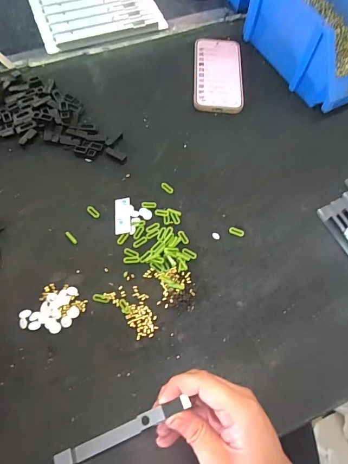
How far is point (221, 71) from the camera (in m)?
0.530
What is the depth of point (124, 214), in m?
0.417
